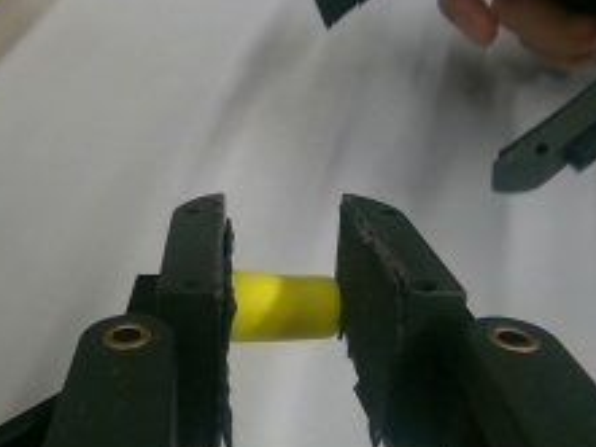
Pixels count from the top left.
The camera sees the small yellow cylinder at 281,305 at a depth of 8.8 cm.
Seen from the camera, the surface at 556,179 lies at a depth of 25.0 cm.
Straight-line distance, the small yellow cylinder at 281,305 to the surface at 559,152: 10.2 cm.
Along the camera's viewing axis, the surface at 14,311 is 16.9 cm out.
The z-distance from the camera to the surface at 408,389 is 7.8 cm.
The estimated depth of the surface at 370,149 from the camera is 23.9 cm.
